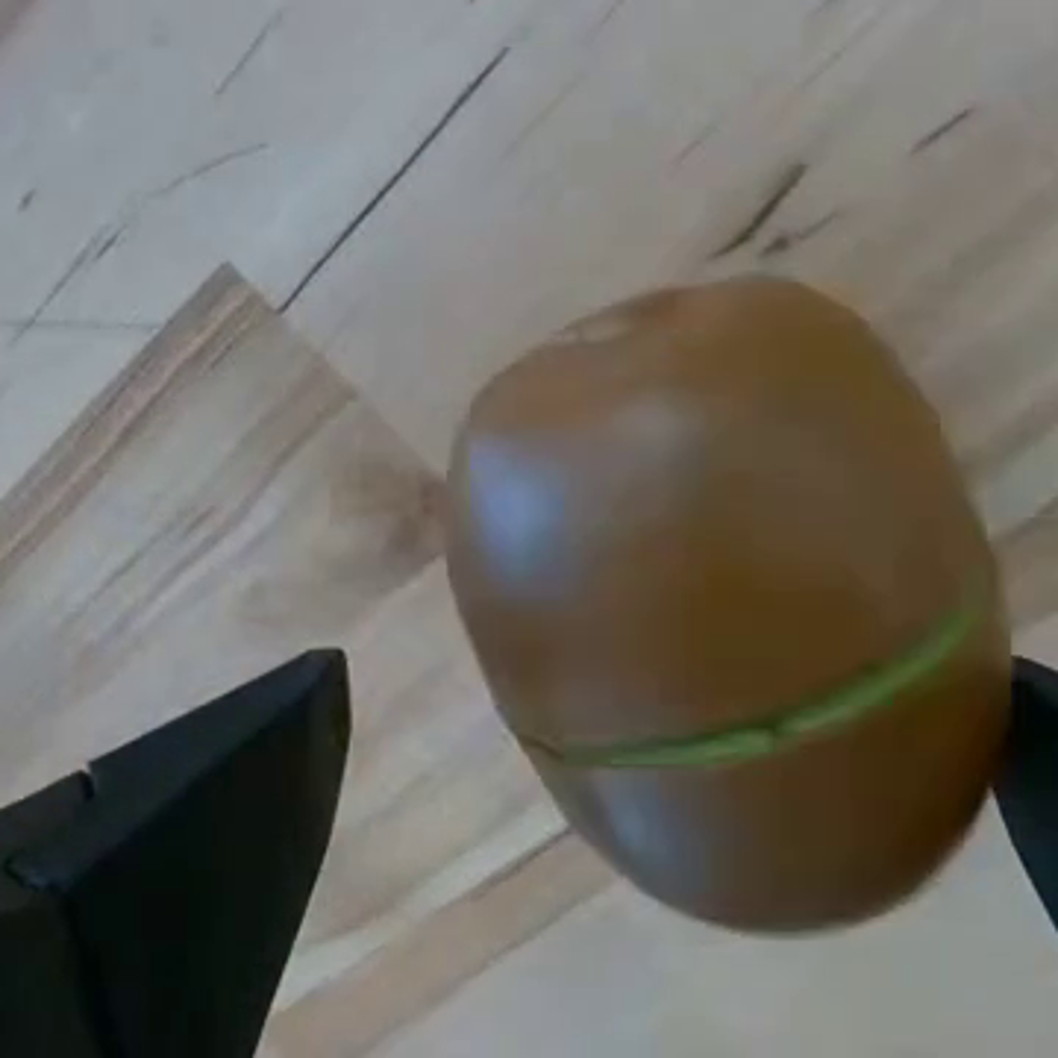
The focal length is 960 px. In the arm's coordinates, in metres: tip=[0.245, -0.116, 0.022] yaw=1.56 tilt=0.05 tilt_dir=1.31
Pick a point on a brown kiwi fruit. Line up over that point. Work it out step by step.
Brown kiwi fruit: at (727, 601)
Where the gripper would land: (658, 704)
Gap right in the image ≈ 0.003 m
Gap up in the image ≈ 0.022 m
Image right, in the arm's axes = (cos(yaw), sin(yaw)) = (cos(1.56), sin(1.56)) = (0.011, 1.000)
Image up, in the arm's axes = (-sin(yaw), cos(yaw)) = (-1.000, 0.011)
Move = gap right × image right + gap up × image up = 0.003 × (0.011, 1.000) + 0.022 × (-1.000, 0.011) = (-0.022, 0.003) m
New position = tip + move = (0.245, -0.116) + (-0.022, 0.003) = (0.223, -0.113) m
Distance to move = √((-0.022)² + 0.003²) = 0.022 m
Lined up already (within 0.02 m)? 0.022 ≥ 0.02, so no
